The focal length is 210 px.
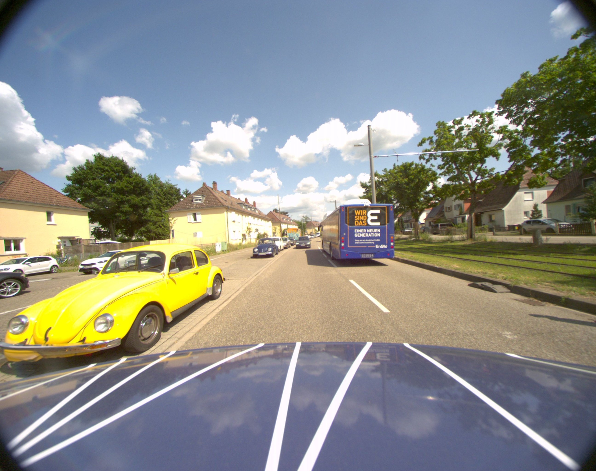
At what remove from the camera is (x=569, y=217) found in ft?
69.3

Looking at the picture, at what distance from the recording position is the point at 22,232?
19885 mm

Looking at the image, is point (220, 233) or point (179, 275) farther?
point (220, 233)

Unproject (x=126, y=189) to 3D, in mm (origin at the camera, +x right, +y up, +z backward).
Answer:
(-23706, 6590, -28729)

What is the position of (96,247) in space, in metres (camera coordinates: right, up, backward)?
(-21.07, -1.04, -21.74)

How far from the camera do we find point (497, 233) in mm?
27671

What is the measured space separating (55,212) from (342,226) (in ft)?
103

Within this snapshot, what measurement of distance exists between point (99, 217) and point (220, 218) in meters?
15.2

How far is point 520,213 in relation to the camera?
98.4 ft

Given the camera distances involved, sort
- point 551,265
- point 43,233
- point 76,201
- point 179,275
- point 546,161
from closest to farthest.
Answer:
1. point 179,275
2. point 551,265
3. point 546,161
4. point 43,233
5. point 76,201

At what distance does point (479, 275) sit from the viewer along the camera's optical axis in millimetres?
6812

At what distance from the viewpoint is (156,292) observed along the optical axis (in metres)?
3.44

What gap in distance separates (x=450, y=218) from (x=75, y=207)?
60.4m

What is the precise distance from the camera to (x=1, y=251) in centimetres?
1852

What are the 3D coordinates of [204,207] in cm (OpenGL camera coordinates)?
(-1382, 444, -3061)

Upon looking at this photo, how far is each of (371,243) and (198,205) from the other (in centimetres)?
2914

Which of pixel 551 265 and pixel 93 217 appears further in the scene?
pixel 93 217

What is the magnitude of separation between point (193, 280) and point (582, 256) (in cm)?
1548

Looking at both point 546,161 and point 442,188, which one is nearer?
point 546,161

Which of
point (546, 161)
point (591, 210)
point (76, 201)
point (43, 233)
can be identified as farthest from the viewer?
point (76, 201)

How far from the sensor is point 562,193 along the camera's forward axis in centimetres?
2370

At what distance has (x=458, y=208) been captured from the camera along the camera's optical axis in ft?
133

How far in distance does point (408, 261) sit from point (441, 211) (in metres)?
46.9
